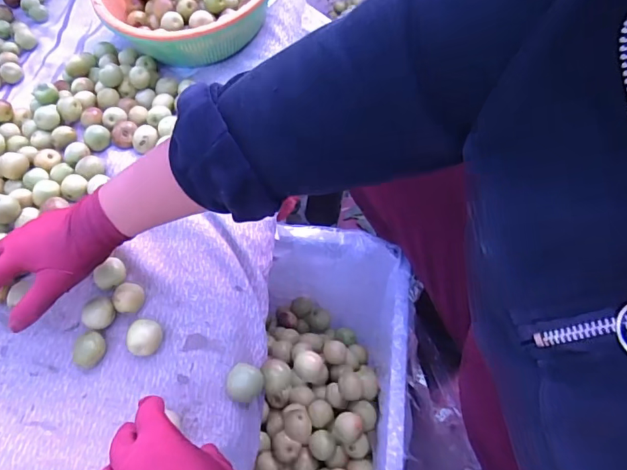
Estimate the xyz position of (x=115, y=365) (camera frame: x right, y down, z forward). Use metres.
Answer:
(-0.181, 0.117, 0.410)

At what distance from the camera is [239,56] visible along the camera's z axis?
25.18 inches

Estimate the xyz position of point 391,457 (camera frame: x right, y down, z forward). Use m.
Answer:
(0.068, 0.208, 0.478)

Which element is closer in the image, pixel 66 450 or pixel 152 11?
pixel 66 450

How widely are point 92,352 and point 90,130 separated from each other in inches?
10.89

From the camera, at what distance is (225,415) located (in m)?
0.40

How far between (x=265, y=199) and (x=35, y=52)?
560mm

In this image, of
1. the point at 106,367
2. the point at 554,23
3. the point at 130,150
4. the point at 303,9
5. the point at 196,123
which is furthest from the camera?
the point at 303,9

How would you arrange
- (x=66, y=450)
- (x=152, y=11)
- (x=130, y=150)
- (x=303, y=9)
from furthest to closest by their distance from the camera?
1. (x=303, y=9)
2. (x=152, y=11)
3. (x=130, y=150)
4. (x=66, y=450)

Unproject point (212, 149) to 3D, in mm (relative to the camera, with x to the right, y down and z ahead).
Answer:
(-70, -59, 303)

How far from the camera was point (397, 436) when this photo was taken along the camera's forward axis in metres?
0.49

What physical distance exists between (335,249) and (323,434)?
0.706 feet

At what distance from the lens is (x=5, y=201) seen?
45.8 cm

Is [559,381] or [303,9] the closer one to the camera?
[559,381]

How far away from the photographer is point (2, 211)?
17.86 inches

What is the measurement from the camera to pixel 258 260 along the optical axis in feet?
1.57

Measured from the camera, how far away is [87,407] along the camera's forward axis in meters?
0.39

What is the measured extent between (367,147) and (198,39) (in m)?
0.38

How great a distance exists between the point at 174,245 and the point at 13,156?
0.23m

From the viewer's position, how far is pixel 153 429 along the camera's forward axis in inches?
11.82

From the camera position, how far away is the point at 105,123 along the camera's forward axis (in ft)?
1.78

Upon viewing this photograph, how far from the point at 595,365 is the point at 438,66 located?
0.513 feet

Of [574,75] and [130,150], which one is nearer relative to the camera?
[574,75]
